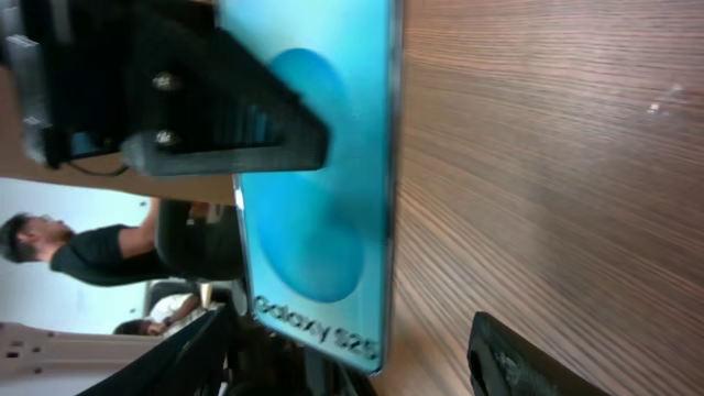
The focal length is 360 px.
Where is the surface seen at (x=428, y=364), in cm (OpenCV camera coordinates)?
(7.6, 15.8, 33.5)

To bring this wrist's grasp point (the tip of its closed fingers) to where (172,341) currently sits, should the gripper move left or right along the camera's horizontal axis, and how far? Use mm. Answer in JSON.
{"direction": "left", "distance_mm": 36}

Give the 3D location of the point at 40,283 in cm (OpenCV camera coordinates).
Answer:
(-225.0, 63.1, 257.6)

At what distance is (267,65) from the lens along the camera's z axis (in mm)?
119

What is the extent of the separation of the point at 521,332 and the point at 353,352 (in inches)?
6.91

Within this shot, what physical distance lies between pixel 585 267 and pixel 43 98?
28.3 centimetres

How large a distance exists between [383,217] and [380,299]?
0.031 m

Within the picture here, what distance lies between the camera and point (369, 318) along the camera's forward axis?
12.8 cm

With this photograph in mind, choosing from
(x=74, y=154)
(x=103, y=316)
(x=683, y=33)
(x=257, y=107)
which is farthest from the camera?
(x=103, y=316)

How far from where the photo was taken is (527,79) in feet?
0.897

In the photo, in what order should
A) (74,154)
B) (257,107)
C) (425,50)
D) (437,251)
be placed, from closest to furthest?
(257,107) → (74,154) → (437,251) → (425,50)

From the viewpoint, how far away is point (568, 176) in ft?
0.782

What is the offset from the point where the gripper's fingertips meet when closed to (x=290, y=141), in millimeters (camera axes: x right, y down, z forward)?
(-18, -52, 18)

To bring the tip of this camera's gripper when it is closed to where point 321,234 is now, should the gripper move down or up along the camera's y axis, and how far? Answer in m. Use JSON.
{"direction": "up", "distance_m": 0.021}

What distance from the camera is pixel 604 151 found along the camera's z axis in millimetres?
220

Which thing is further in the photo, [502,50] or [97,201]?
[97,201]

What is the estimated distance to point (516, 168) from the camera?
27.3 cm

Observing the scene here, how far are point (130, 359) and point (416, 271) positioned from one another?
0.281m

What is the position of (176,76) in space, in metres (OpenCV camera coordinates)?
(-0.059, -0.041, 0.122)

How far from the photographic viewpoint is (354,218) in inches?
4.65

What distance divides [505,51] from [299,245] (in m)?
0.259

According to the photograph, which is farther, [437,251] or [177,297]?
[177,297]

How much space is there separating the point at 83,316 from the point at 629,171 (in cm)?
346.4

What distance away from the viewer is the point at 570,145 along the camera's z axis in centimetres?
23.9

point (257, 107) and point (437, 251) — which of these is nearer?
point (257, 107)

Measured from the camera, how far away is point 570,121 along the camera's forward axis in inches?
9.49

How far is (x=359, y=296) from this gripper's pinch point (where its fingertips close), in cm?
3.3
